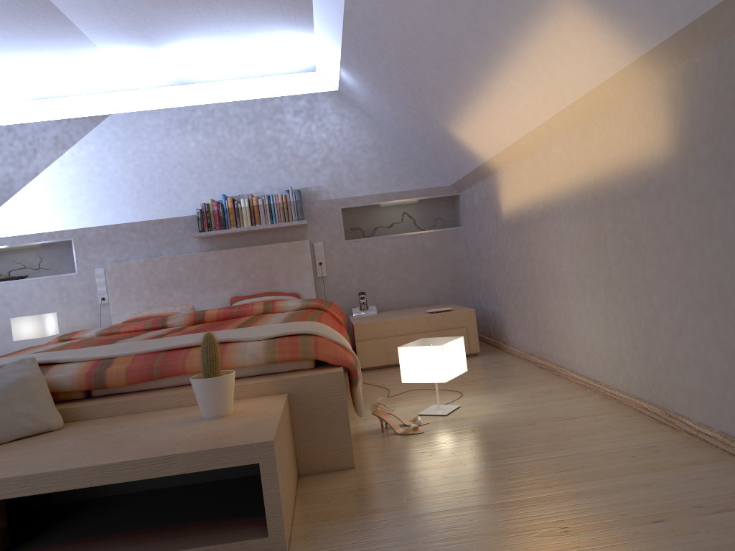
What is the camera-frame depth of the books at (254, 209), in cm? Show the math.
Opposite edges: (251, 194), (256, 225)
Physical size across the view ≈ 26.0 cm
Size in the image = √((256 - 251)² + (225 - 194)²) = 31 px
Focal length ≈ 640 px
Distance = focal length × physical size / size in the image = 640 × 26.0 / 31 = 536.8 cm
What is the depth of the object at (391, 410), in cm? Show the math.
Opposite edges: (373, 403), (428, 423)
Physical size across the view ≈ 26.0 cm
Size in the image = √((428 - 373)² + (423 - 403)²) = 59 px
Distance = focal length × physical size / size in the image = 640 × 26.0 / 59 = 282.0 cm
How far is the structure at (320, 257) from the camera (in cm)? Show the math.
Opposite edges: (318, 242), (322, 277)
Physical size across the view ≈ 29.1 cm
Size in the image = √((322 - 318)² + (277 - 242)²) = 35 px
Distance = focal length × physical size / size in the image = 640 × 29.1 / 35 = 532.1 cm
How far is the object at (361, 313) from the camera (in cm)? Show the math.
Opposite edges: (352, 312), (376, 310)
Physical size across the view ≈ 19.8 cm
Size in the image = √((376 - 352)² + (312 - 310)²) = 24 px
Distance = focal length × physical size / size in the image = 640 × 19.8 / 24 = 528.0 cm
